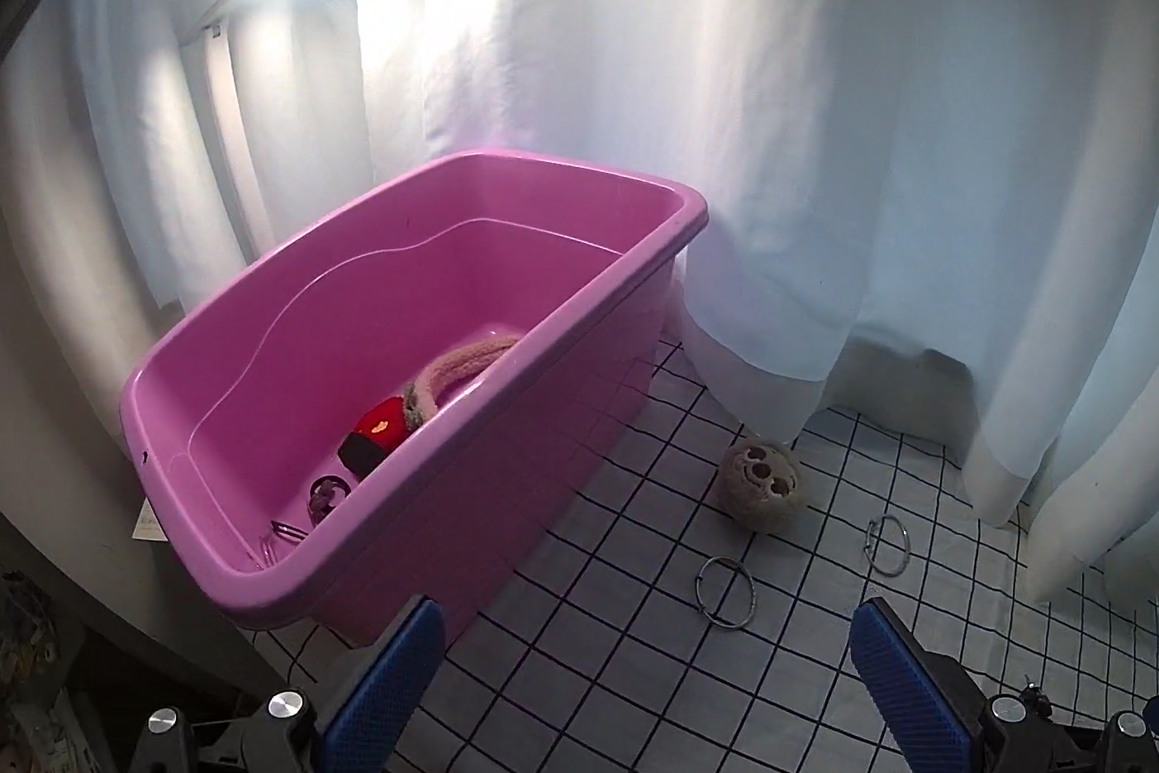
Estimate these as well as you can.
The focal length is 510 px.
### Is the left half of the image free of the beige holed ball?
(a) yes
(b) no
(a)

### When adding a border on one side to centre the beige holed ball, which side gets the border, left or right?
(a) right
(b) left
(a)

